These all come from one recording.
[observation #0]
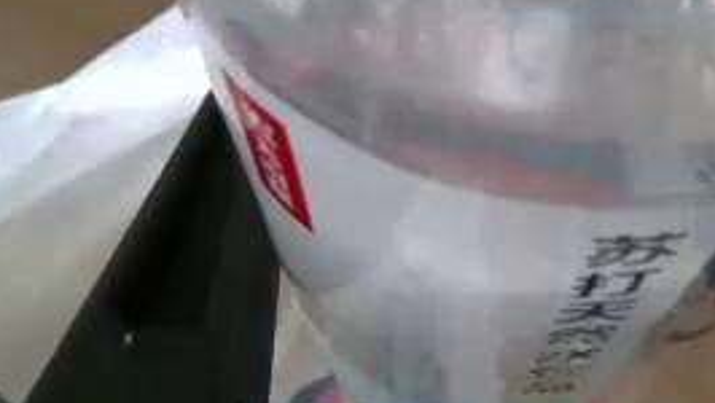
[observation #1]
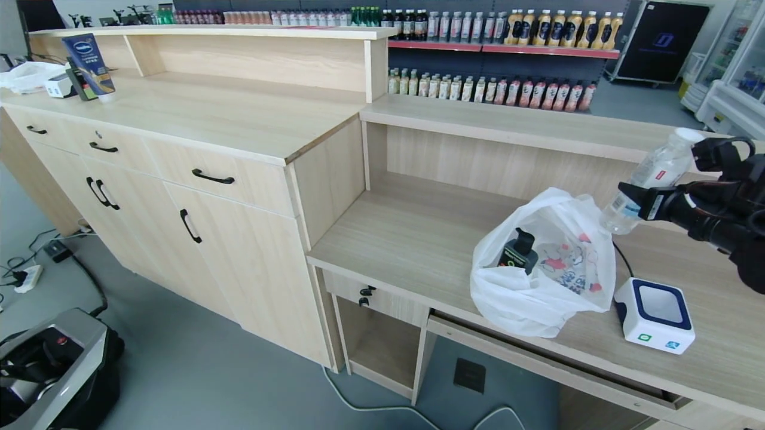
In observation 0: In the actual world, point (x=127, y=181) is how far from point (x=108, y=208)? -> 0.5 inches.
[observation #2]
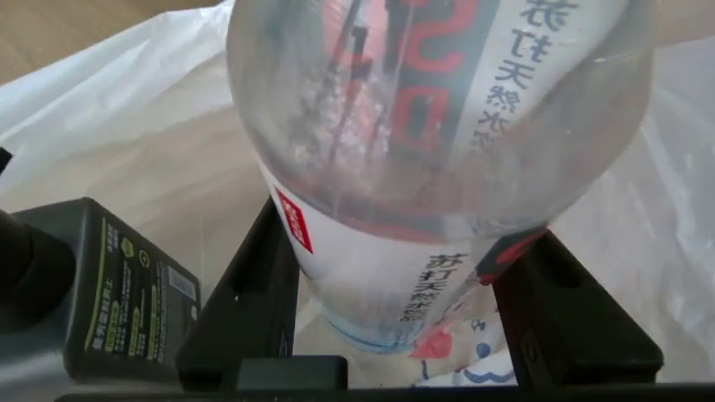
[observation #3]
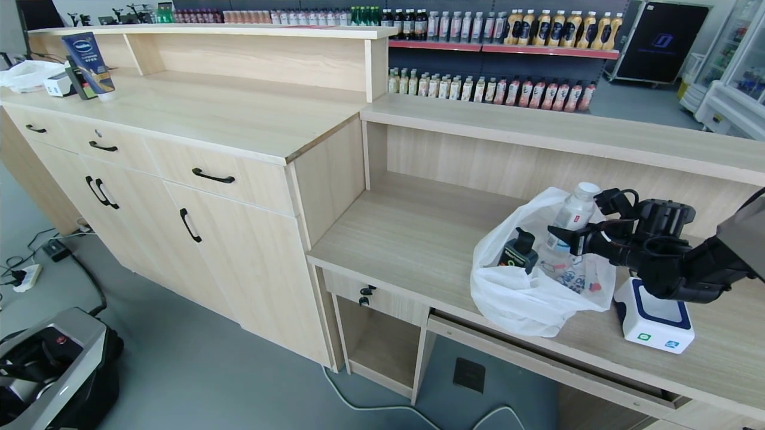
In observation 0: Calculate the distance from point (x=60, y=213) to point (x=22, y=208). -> 0.6 inches.
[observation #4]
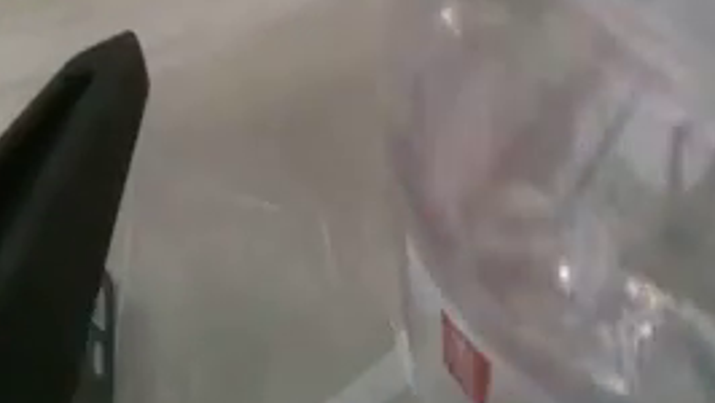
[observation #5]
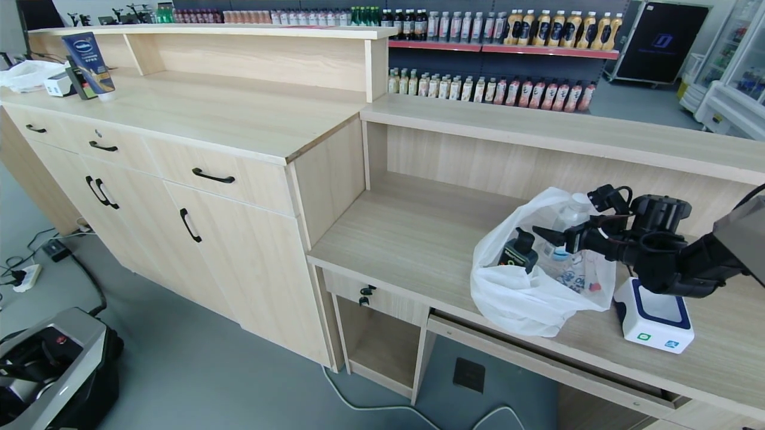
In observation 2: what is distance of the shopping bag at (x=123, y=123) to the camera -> 12.4 inches.
